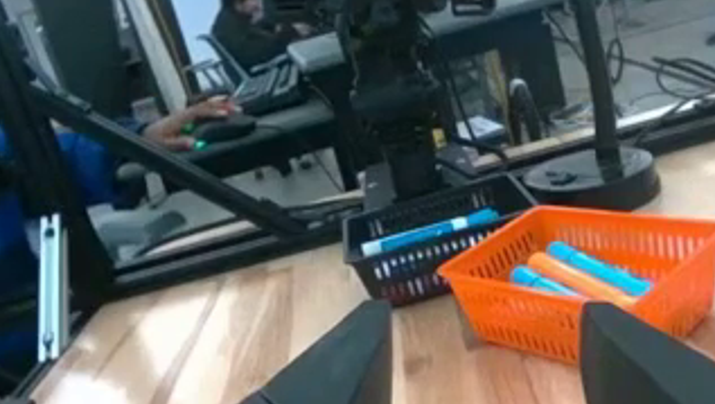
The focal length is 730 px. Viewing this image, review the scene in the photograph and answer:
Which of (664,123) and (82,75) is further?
(82,75)

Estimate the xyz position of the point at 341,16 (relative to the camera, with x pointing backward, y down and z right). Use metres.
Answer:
(-0.577, -0.145, -0.011)

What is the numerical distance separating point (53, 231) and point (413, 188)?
362 millimetres

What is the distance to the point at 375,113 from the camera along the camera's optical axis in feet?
2.346

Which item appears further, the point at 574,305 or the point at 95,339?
the point at 95,339

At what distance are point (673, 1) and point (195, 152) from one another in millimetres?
3593

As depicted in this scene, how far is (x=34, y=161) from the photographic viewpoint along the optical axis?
74.3cm

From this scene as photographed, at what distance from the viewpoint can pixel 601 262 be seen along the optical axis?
1.527ft

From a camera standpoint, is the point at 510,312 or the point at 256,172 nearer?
the point at 510,312

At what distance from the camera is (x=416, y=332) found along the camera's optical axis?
1.738 feet

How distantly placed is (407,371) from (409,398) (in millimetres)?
34

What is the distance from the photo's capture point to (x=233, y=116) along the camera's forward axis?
1.244m

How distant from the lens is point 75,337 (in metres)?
0.720

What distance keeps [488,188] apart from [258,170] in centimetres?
59.6

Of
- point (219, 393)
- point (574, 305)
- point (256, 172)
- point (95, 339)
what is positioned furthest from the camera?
point (256, 172)

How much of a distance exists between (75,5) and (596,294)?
138.12 inches

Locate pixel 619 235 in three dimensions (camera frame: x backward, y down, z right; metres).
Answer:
(-0.484, 0.023, 0.178)

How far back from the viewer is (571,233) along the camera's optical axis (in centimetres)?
51.7

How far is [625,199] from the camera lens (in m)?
0.625

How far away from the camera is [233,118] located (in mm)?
1230

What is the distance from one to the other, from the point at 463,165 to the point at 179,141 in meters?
0.595

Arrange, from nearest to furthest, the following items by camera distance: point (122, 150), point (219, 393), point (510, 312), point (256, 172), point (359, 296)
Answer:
point (510, 312), point (219, 393), point (359, 296), point (122, 150), point (256, 172)

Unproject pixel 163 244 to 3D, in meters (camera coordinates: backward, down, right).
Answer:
(-0.889, 0.051, -0.227)
